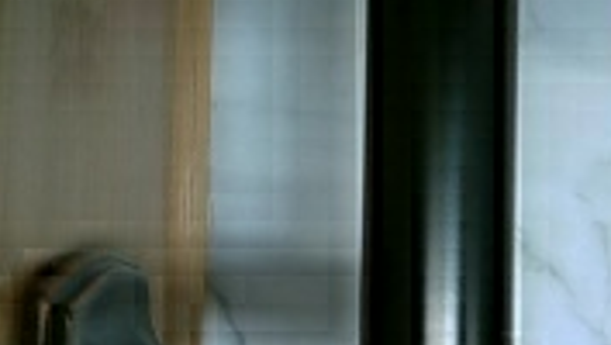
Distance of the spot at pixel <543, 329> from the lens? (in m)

That's 0.214 meters.

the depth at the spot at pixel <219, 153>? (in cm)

Close to 21.9 centimeters.

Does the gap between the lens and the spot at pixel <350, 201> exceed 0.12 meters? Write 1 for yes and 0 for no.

1

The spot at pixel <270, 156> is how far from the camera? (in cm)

The camera is 21.9 centimeters from the spot at pixel <270, 156>.

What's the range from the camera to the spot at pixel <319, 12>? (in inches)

It's about 8.6 inches away.

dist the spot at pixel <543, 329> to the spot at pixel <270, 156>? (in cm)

It comes to 6.5 centimeters.

